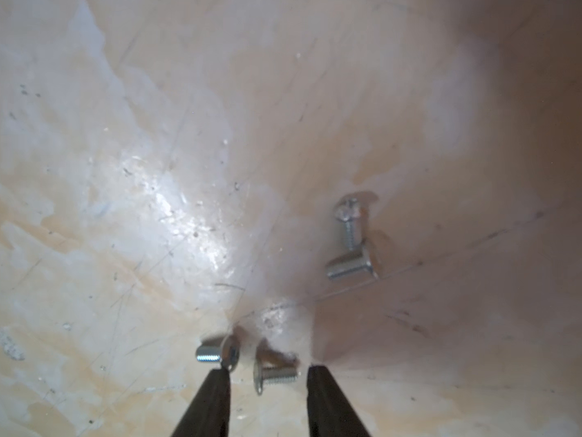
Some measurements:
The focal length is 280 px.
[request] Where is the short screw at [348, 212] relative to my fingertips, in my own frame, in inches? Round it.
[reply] right by 1 / up by 2 / forward by 1
